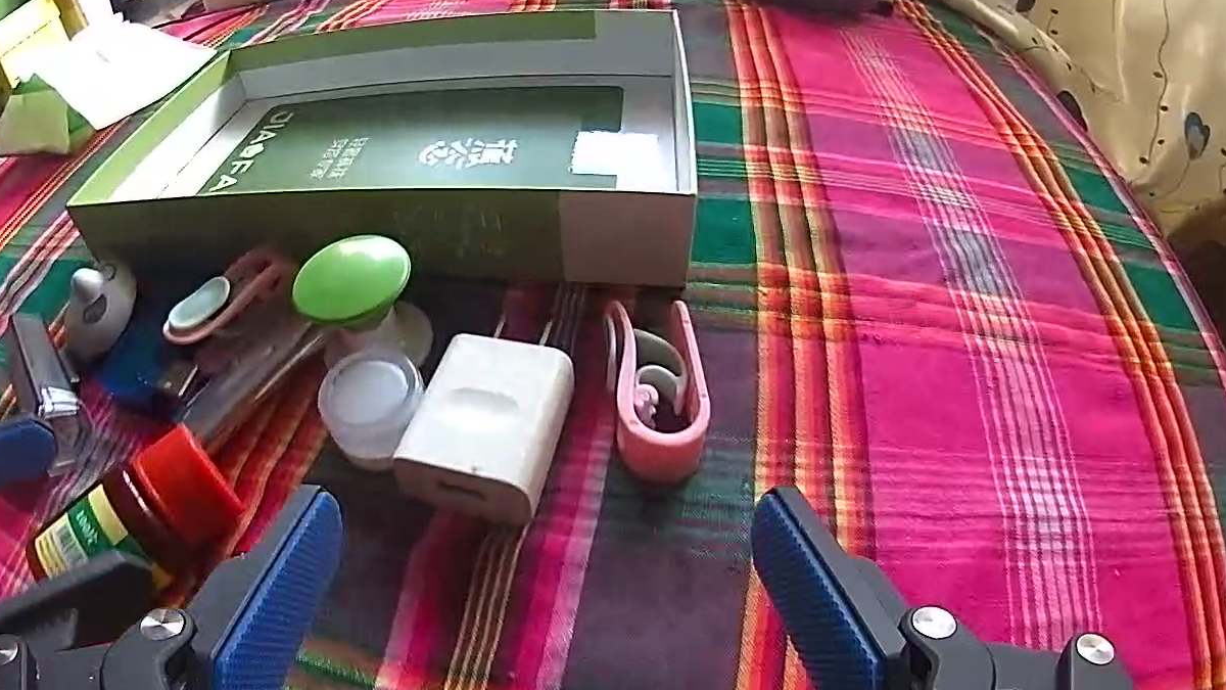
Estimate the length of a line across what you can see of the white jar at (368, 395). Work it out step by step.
True span ≈ 3.3 cm
Edge pixels: (342, 454), (395, 339)
Span in pixels = √((395 - 342)² + (454 - 339)²) = 127 px
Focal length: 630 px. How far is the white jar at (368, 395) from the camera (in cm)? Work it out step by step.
Distance from the camera = focal length · true span / span in pixels = 630 · 3.3 / 127 = 16.4 cm
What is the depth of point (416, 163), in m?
0.25
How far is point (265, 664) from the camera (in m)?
0.07
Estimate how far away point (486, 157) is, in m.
0.25
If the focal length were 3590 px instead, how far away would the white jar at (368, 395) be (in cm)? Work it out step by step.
Distance from the camera = focal length · true span / span in pixels = 3590 · 3.3 / 127 = 93.3 cm
